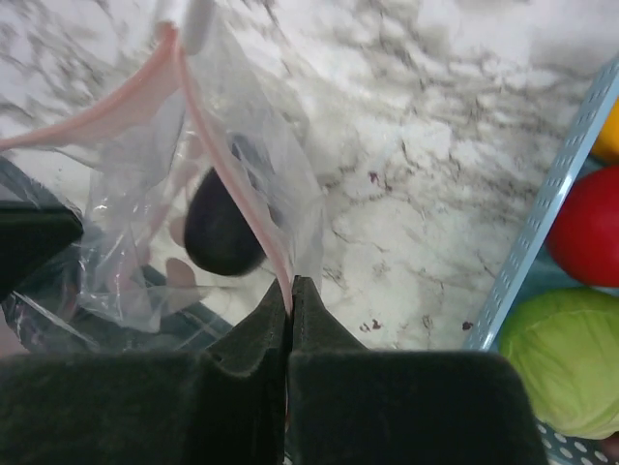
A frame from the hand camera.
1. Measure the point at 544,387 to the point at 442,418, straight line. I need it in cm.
roughly 26.1 cm
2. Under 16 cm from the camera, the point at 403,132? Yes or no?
no
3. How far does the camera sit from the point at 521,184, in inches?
roughly 11.7 in
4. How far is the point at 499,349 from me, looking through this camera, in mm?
roughly 276 mm
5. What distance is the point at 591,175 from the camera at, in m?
roughly 0.237 m
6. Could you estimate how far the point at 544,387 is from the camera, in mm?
roughly 237 mm
